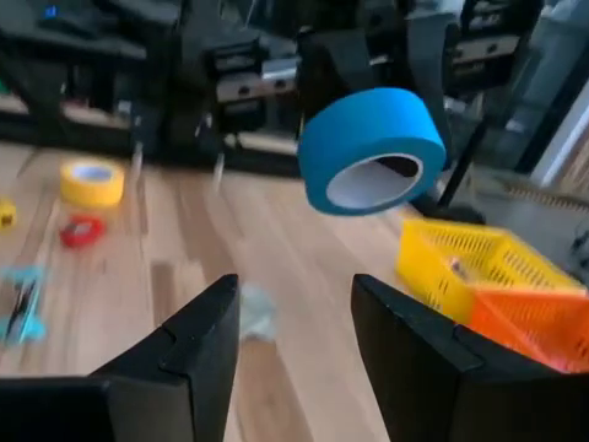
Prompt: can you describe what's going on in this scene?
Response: a gripper with black fingers is facing a wooden surface, and a blue roll of tape shows up above and beyond the fingers. a yellow roll, a small red ring-shaped item and a light blue item are on the left, while yellow and orange containers are on the right. the background is blurry, with dark equipment across the top.

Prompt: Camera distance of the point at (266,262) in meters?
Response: About 0.39 m

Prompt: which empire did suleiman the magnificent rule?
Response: he ruled the ottoman empire.

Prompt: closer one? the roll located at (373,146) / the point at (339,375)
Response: The roll located at (373,146)

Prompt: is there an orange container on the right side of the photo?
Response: yes, there's an orange container near the right edge.

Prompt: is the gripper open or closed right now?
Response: the gripper is open, with a clear gap between its two black fingers.

